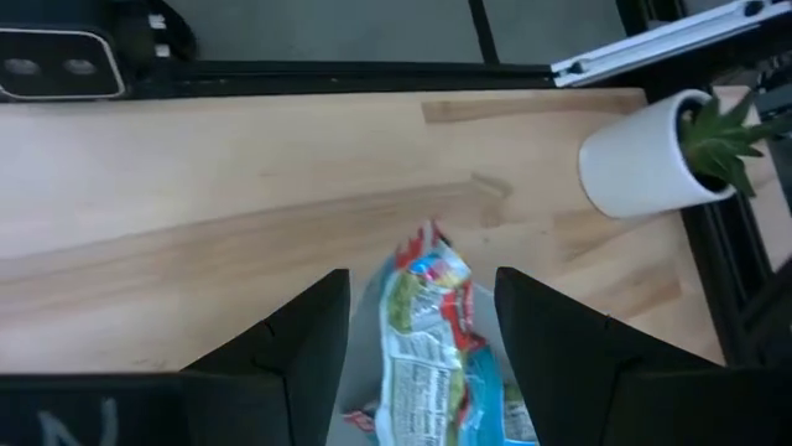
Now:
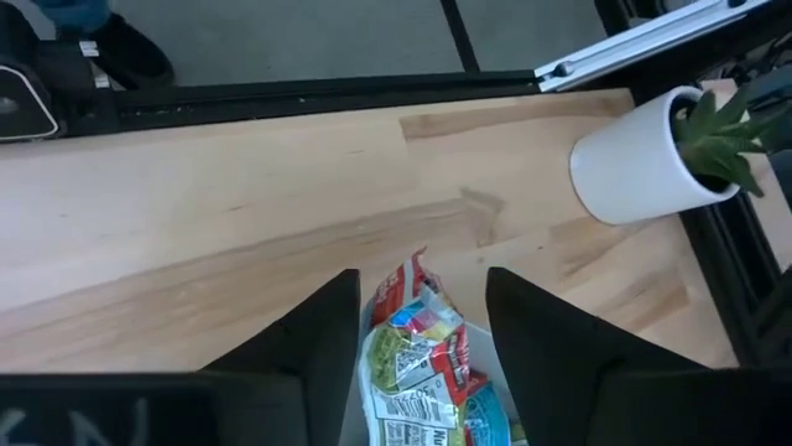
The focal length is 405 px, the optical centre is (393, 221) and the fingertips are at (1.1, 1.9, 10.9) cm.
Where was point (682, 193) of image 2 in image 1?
[682, 191]
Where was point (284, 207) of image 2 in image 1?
[310, 176]
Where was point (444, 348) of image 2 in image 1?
[453, 299]
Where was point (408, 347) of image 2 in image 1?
[423, 293]
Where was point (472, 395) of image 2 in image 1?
[471, 354]
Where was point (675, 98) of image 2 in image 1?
[682, 100]
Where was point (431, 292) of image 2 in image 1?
[446, 247]
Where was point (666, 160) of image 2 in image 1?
[669, 158]
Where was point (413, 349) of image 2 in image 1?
[427, 296]
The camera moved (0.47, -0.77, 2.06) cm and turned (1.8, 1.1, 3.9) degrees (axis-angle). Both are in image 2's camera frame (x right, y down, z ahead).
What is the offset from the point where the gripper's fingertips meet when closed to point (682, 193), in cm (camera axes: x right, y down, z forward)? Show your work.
In image 1: (682, 191)
Lens distortion: small
Without the rotation = (682, 191) rotated by (-1.8, -1.1, -3.9) degrees = (667, 185)
Disparity in x = 667 - 682 = -15 px
Pixels from centre = 667 - 393 = 274 px
Depth = (focal length · move right - pixels from centre · move ahead) / disparity = (405 · 0.47 - 274 · 2.06) / (-15) = (190.35 - 564.44) / (-15) = -374.09 / (-15) = 24.9 cm
Right of the camera ≈ 18.0 cm
Down from the camera ≈ -1.7 cm
From the fingertips = (right, down, depth) - fingertips = (18.0, -1.7, 24.9) - (1.1, 1.9, 10.9) = (16.9, -3.6, 14.0) cm
Between the fingers? no
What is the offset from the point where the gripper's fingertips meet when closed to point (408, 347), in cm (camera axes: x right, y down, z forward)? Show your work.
In image 1: (423, 293)
Lens distortion: small
Without the rotation = (423, 293) rotated by (-1.8, -1.1, -3.9) degrees = (421, 304)
Disparity in y = 304 - 347 = -43 px
Pixels from centre = 304 - 221 = 83 px
Depth = (focal length · move down - pixels from centre · move ahead) / disparity = (405 · (-0.77) - 83 · 2.06) / (-43) = (-311.85 - 170.98) / (-43) = -482.83 / (-43) = 11.2 cm
Right of the camera = (x - centre x) · depth / focal length = (408 - 393) · 11.2 / 405 = 0.4 cm
Down from the camera = (y - centre y) · depth / focal length = (347 - 221) · 11.2 / 405 = 3.5 cm
From the fingertips = (right, down, depth) - fingertips = (0.4, 3.5, 11.2) - (1.1, 1.9, 10.9) = (-0.7, 1.6, 0.3) cm
Between the fingers? maybe
